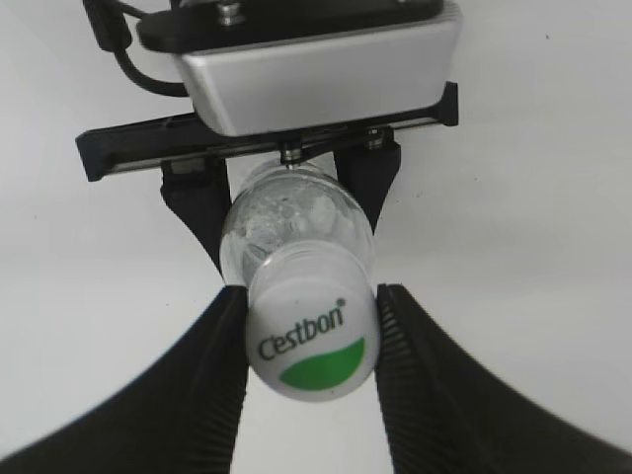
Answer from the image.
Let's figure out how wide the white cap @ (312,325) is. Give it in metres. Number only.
0.027

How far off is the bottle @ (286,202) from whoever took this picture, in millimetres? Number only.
164

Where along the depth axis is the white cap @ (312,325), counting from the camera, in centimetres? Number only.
9.7

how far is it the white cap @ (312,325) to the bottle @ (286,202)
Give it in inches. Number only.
2.8

